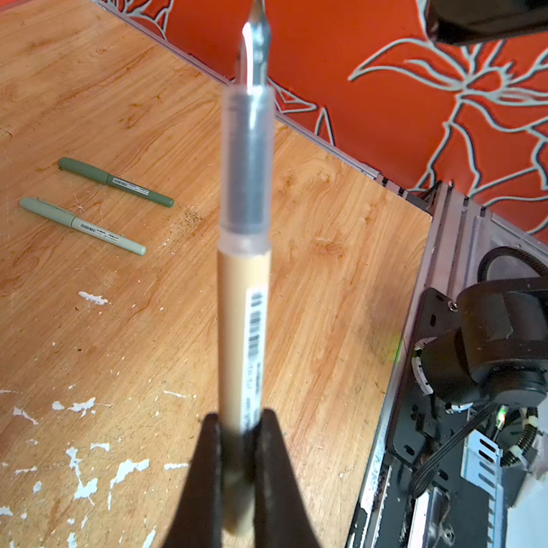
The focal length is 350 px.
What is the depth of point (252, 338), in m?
0.077
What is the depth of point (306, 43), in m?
0.556
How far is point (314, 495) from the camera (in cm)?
30.0
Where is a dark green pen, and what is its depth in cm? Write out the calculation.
Location: (88, 171)
Opposite edges: (59, 160), (173, 202)
Size in pixels = sqrt((173 - 59)^2 + (202 - 160)^2) = 121 px
Actual size ≈ 13.9 cm
Distance = focal length * actual size / size in pixels = 350 * 13.9 / 121 = 40.2 cm
